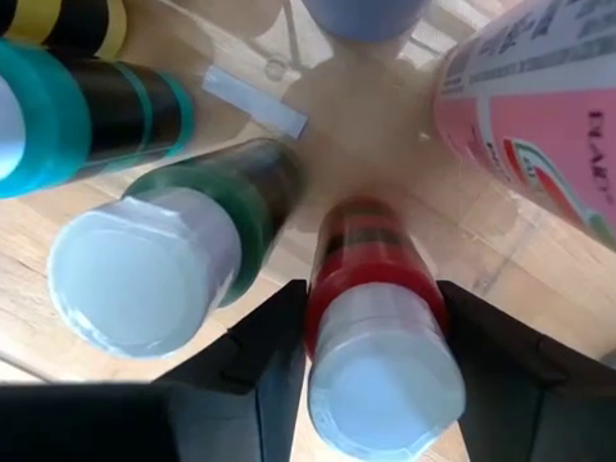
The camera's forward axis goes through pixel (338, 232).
Q1. Assuming the axes x right, y up, z forward, what is the location of the tall pink bottle in cm relative to the camera?
A1. (3.3, 1.7, 5.3)

